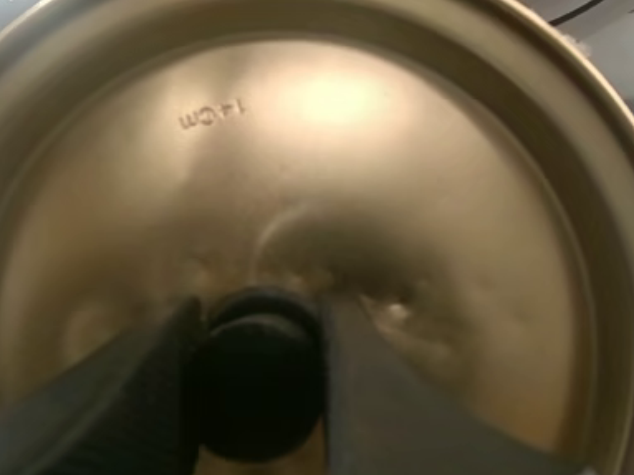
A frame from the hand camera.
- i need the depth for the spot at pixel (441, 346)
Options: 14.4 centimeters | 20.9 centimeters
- 14.4 centimeters
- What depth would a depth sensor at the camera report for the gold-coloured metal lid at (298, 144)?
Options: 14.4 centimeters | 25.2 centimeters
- 14.4 centimeters
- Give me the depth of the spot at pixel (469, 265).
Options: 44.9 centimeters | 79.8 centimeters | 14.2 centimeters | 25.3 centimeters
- 14.2 centimeters
